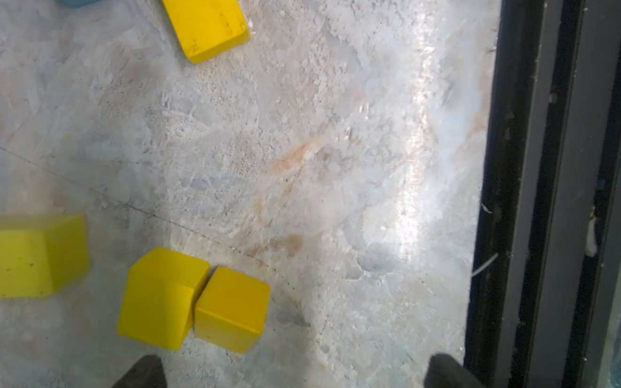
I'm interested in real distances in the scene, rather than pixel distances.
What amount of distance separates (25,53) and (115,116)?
5.0 cm

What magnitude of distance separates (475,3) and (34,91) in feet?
0.71

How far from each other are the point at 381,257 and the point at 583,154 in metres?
0.11

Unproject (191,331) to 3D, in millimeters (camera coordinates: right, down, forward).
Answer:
(-65, 70, 171)

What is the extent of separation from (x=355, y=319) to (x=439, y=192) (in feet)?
0.25

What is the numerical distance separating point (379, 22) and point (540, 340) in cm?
17.7

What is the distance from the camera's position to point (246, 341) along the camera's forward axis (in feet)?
0.46

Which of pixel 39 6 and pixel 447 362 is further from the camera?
pixel 39 6

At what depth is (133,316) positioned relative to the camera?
0.14 metres

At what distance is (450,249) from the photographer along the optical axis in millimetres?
169

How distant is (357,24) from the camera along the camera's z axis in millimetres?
149

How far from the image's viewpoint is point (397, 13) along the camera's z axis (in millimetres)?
149

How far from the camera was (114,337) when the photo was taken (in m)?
0.17

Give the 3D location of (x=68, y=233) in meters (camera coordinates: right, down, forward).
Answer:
(-0.116, 0.018, 0.146)

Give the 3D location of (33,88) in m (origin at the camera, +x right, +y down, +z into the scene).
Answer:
(-0.136, -0.049, 0.147)

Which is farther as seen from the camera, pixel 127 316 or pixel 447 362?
pixel 127 316

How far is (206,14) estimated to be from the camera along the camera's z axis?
132mm

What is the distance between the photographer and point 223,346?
0.15 metres

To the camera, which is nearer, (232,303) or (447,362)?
(447,362)

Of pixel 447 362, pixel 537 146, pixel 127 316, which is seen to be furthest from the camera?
pixel 537 146

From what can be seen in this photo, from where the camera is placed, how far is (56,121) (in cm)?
15.0

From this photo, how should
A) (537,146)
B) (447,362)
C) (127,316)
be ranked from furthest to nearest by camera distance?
(537,146), (127,316), (447,362)

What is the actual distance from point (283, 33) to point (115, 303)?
159 millimetres
